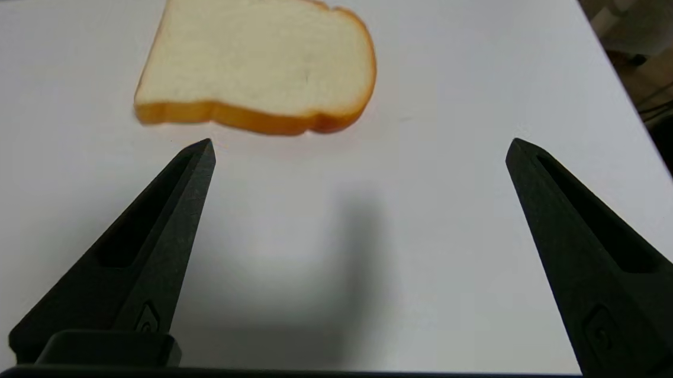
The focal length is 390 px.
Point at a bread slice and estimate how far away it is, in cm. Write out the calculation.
Position in the image: (257, 55)
Endpoints: (151, 47), (375, 84)
Apparent size = √((375 − 151)² + (84 − 47)²) = 227 px
True size ≈ 13.6 cm
Distance = focal length × true size ÷ apparent size = 390 × 13.6 ÷ 227 = 23.4 cm
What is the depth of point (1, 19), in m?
0.235
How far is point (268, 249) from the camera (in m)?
0.198
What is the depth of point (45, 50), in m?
0.230
